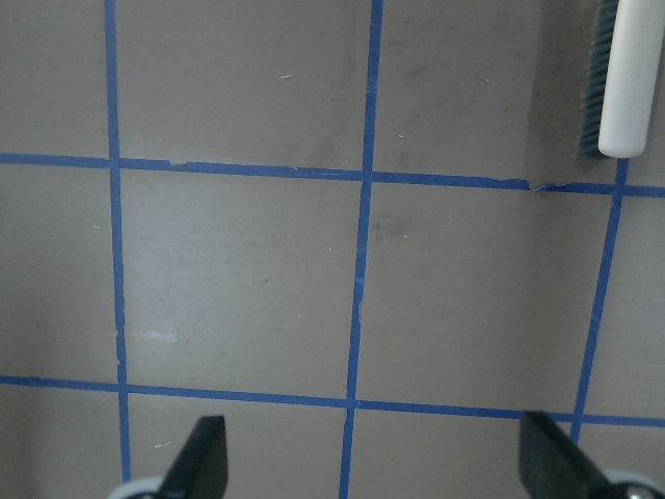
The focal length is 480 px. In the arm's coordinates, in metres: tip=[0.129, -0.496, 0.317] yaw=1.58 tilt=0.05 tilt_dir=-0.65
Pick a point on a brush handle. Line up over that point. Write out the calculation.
Brush handle: pixel (640, 18)
Going straight down, the gripper lands at: (359, 262)
Error right in the picture: about 0.219 m
Error up in the picture: about 0.200 m
Picture right, in the arm's axes = (cos(yaw), sin(yaw)) = (cos(1.58), sin(1.58)) = (-0.009, 1.000)
Picture up, in the arm's axes = (-sin(yaw), cos(yaw)) = (-1.000, -0.009)
Move = error right * picture right + error up * picture up = 0.219 * (-0.009, 1.000) + 0.200 * (-1.000, -0.009) = (-0.202, 0.217) m
New position = tip + move = (0.129, -0.496) + (-0.202, 0.217) = (-0.073, -0.279) m
Length of the move = sqrt((-0.202)^2 + 0.217^2) = 0.296 m
Lined up before the move (within 0.02 m)? 0.296 >= 0.02, so no
